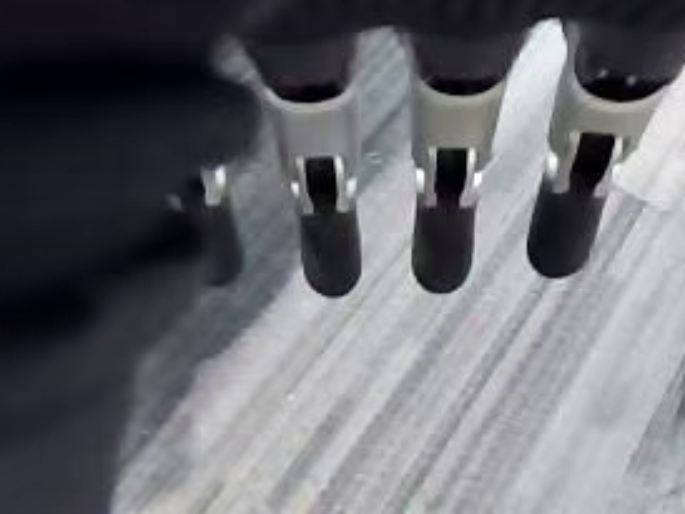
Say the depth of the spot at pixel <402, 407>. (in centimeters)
66.0
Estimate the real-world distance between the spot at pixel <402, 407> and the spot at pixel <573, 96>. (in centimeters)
55.1
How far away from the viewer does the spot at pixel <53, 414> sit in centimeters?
7.6
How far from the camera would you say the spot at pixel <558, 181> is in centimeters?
15.1
